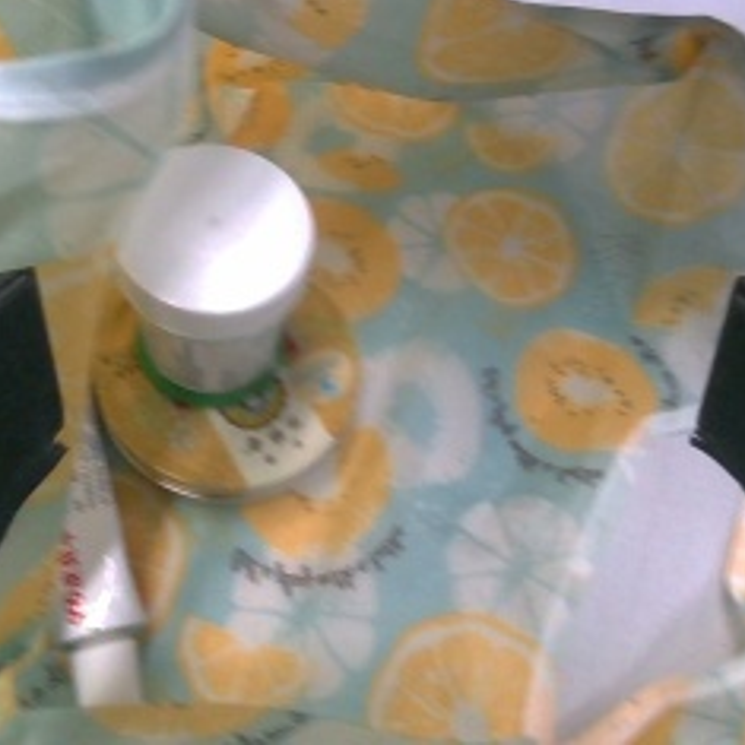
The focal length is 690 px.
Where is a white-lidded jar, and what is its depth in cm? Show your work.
Position in the image: (217, 239)
Edges: (126, 240), (297, 297)
Span in the image = √((297 - 126)² + (297 - 240)²) = 180 px
Physical span ≈ 3.5 cm
Depth = focal length · physical span / span in the image = 690 · 3.5 / 180 = 13.4 cm
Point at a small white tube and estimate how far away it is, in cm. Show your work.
Position in the image: (103, 603)
Edges: (60, 563), (126, 559)
Span in the image = √((126 - 60)² + (563 - 559)²) = 66 px
Physical span ≈ 1.5 cm
Depth = focal length · physical span / span in the image = 690 · 1.5 / 66 = 15.7 cm
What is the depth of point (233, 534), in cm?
18.8
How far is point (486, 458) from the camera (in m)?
0.210
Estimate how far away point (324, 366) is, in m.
0.188
